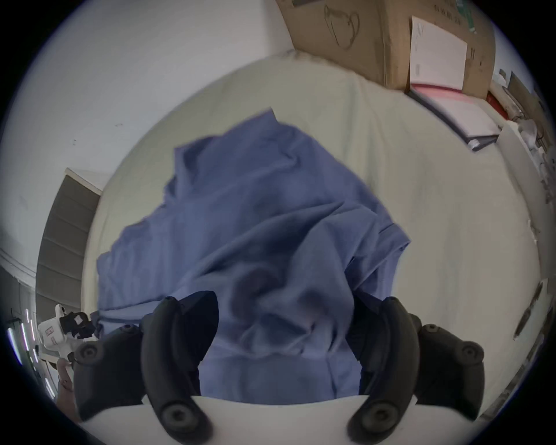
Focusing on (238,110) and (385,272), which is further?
(238,110)

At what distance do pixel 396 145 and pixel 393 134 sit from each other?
2.0cm

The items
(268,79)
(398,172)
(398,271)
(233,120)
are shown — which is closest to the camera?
(398,271)

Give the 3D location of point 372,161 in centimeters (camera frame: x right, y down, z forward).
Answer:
(10.0, -6.5, 14.7)

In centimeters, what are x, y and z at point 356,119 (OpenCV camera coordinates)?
(10.5, -13.7, 17.4)

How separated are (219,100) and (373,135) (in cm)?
39.6

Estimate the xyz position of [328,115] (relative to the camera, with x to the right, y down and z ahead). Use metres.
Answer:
(0.071, -0.151, 0.192)

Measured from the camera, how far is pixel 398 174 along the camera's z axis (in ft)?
0.439

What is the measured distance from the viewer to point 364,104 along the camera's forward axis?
18.2 cm

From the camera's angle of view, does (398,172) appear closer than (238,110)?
Yes

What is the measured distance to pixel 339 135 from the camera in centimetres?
17.3

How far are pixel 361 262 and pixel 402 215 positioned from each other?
59 mm

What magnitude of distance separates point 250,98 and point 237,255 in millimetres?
327

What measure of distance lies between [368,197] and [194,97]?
2.446 ft

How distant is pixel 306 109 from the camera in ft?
0.690

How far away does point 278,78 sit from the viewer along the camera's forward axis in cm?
29.4

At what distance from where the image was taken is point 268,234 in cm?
14.6

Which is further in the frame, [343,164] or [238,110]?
[238,110]

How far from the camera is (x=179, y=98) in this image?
20.88 inches

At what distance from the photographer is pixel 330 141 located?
0.173 meters

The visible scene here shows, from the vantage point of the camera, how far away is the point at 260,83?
0.310m

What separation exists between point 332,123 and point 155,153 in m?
0.469

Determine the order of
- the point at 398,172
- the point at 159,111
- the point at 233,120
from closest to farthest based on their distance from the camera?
the point at 398,172, the point at 233,120, the point at 159,111
